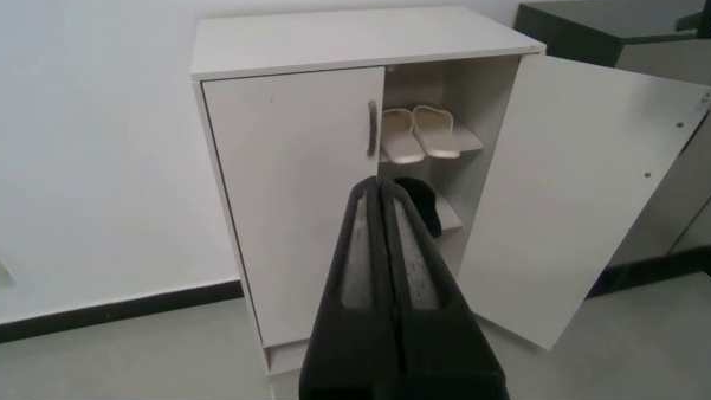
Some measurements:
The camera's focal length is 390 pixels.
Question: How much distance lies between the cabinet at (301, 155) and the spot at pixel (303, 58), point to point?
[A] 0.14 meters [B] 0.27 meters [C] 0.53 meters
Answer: [A]

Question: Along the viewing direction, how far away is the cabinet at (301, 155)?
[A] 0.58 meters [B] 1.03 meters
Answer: [A]

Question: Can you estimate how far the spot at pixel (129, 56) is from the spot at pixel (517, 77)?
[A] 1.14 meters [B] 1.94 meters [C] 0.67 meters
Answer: [C]

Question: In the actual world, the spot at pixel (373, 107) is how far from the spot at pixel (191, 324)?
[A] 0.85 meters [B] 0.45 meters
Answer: [A]

